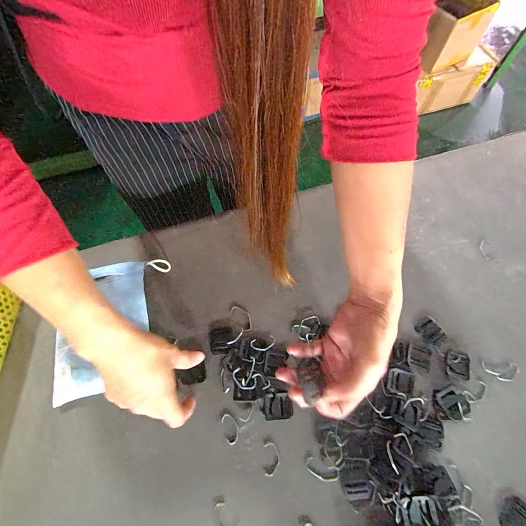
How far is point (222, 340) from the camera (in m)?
0.379
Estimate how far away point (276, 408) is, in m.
0.343
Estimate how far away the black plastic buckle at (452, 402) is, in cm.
34.4
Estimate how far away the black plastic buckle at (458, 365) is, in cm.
36.6
